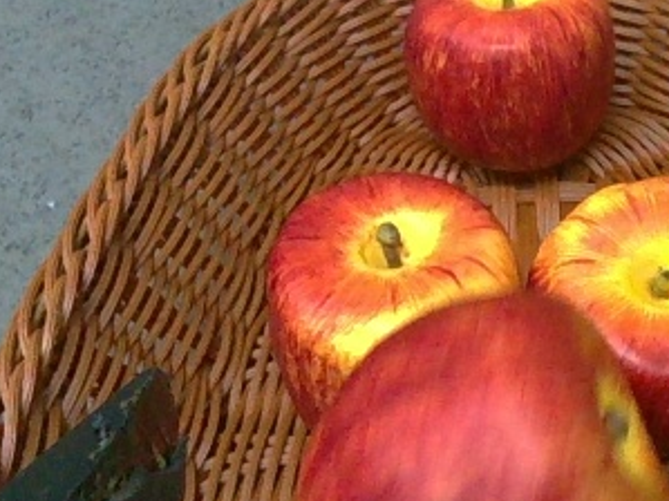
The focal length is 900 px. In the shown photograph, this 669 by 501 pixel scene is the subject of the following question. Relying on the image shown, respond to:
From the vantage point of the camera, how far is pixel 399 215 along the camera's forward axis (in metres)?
0.24

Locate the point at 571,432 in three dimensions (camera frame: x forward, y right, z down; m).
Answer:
(0.141, 0.038, 0.029)

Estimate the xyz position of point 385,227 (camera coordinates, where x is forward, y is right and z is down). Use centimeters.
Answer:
(23.3, 1.4, -0.6)

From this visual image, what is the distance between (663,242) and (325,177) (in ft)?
0.48

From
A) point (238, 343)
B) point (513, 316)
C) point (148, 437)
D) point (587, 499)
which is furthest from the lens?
point (238, 343)

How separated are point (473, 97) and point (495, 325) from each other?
0.433 ft

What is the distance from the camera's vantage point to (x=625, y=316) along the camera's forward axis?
203 millimetres

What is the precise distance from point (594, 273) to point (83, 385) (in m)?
0.13

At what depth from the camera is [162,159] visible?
10.98 inches

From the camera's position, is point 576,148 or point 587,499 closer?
point 587,499

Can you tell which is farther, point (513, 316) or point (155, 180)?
point (155, 180)

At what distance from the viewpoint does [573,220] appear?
0.22 m

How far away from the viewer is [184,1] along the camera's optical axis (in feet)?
1.41

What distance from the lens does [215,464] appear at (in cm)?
26.4

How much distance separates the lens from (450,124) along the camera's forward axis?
0.940 ft

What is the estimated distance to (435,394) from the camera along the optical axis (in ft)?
0.49

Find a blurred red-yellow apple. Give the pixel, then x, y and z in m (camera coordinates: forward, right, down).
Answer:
(486, 499), at (0.137, 0.023, 0.038)
